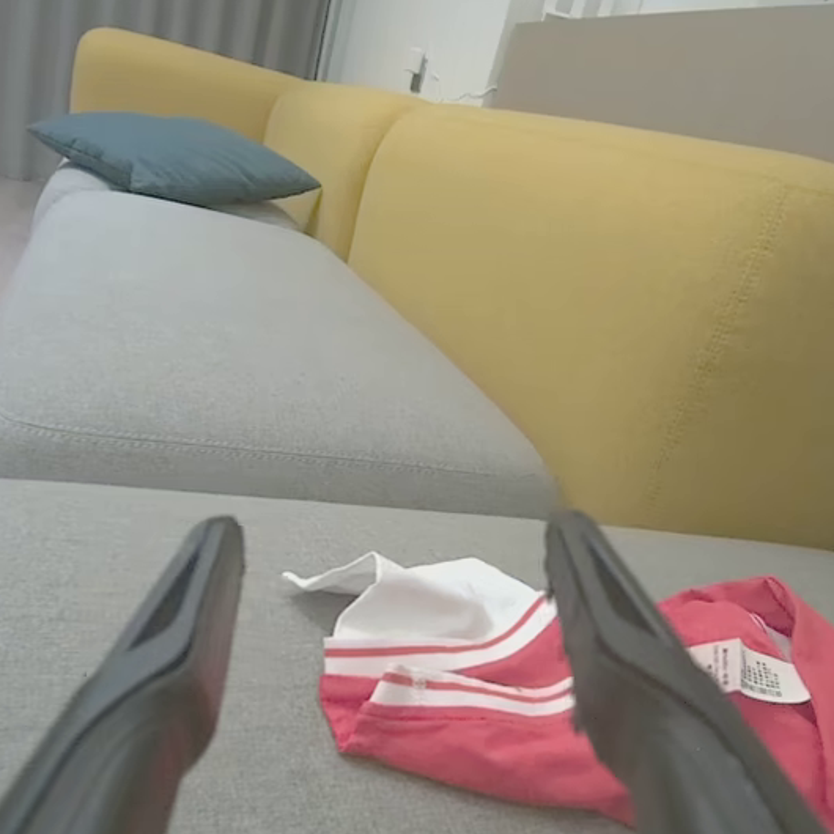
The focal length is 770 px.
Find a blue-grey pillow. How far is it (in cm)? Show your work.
Pixel: (181, 159)
Endpoints: (30, 128), (319, 186)
Size in pixels = sqrt((319 - 30)^2 + (186 - 128)^2) = 295 px
Real size: about 65.5 cm
Depth = focal length * real size / size in pixels = 770 * 65.5 / 295 = 171.0 cm
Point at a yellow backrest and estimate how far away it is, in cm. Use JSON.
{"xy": [679, 290], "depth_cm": 70.5}
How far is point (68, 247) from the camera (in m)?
1.00
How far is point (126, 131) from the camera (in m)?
1.63
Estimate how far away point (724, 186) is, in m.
0.70
